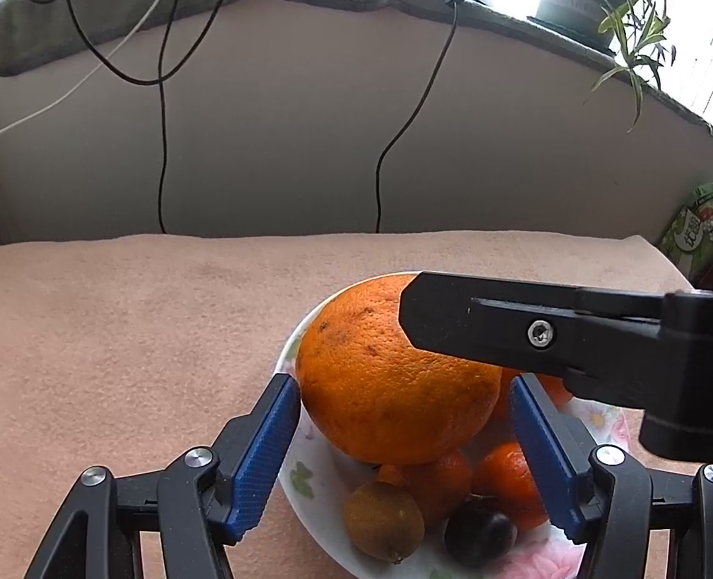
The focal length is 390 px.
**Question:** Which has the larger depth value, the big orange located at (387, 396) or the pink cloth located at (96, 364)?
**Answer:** pink cloth

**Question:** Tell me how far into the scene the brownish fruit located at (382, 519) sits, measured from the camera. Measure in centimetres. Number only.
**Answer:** 10.9

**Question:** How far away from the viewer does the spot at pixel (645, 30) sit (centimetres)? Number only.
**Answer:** 24.5

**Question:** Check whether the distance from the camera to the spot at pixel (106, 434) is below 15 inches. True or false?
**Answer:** true

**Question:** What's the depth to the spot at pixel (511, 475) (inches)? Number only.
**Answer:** 5.2

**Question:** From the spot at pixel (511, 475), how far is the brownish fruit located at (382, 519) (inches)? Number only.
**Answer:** 2.2

